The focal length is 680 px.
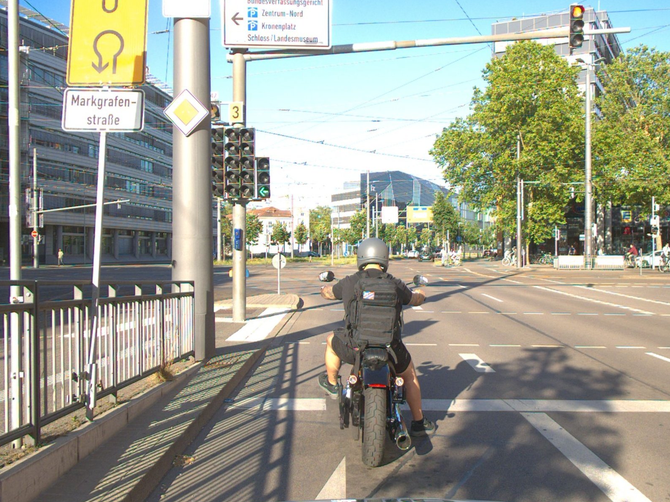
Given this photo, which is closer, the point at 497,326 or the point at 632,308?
the point at 497,326

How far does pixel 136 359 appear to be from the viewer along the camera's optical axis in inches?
236

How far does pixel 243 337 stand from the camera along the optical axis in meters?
11.4

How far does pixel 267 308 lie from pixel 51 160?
6641 cm

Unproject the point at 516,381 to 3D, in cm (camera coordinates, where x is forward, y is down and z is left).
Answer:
(791, 147, -213)

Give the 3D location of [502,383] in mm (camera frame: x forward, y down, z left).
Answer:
(7796, 1462, -1938)

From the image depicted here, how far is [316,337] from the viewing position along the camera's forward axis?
11711mm

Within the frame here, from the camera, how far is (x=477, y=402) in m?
6.91

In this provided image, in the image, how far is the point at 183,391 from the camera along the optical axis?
6.73 metres

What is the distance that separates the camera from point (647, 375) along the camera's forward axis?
8.46 metres

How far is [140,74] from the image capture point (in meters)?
5.23

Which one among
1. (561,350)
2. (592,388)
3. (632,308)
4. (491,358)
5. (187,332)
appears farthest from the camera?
(632,308)

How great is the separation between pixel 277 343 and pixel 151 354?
4.47 meters

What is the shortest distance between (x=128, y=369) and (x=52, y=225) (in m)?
78.3

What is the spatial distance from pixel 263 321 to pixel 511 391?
24.4ft

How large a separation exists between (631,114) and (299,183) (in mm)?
35965

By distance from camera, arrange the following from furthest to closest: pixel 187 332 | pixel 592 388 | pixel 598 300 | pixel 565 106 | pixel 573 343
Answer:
pixel 565 106
pixel 598 300
pixel 573 343
pixel 187 332
pixel 592 388

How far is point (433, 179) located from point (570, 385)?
3587cm

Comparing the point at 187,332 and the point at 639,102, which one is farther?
the point at 639,102

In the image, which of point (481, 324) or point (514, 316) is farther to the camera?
point (514, 316)

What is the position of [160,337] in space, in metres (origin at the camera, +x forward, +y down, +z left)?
(6.89, 0.82, 1.74)

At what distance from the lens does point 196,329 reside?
27.6ft

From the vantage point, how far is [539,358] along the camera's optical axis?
31.7 feet
